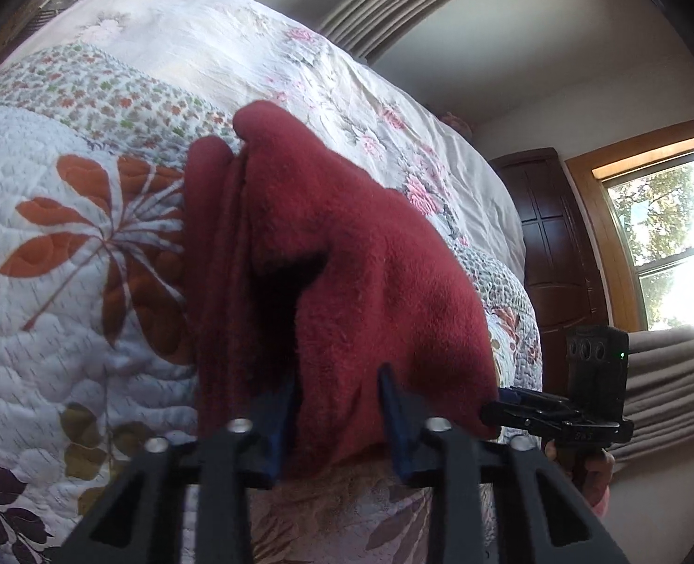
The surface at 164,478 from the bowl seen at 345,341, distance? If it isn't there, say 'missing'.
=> missing
